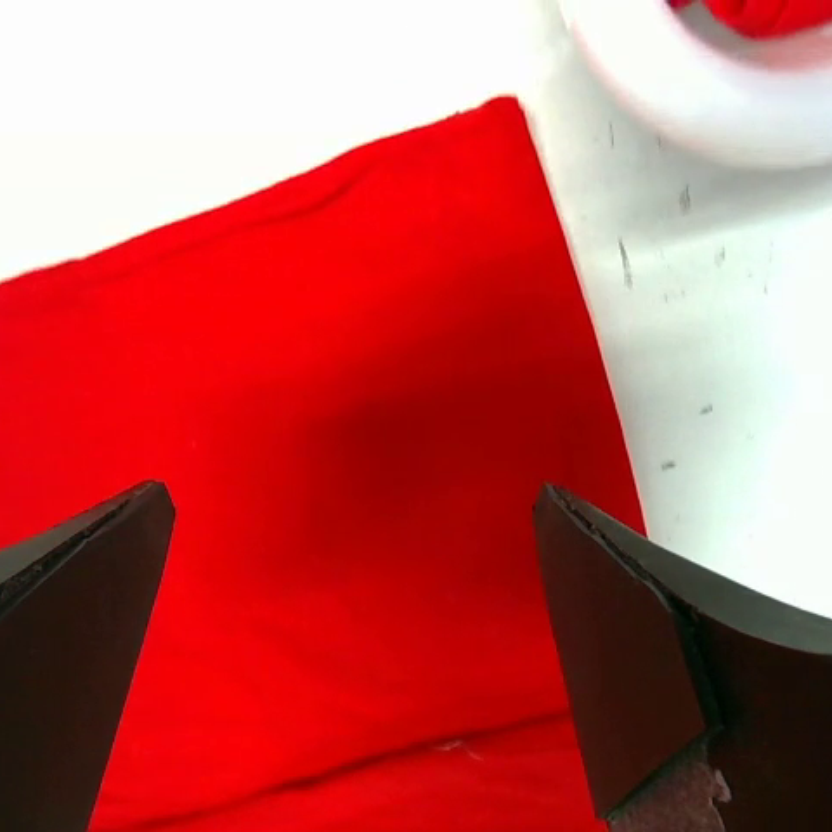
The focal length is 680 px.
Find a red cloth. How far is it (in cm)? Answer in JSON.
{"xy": [351, 364], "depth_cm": 22.8}
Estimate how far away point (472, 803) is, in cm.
27.0
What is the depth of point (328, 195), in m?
0.213
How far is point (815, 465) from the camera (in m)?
0.223
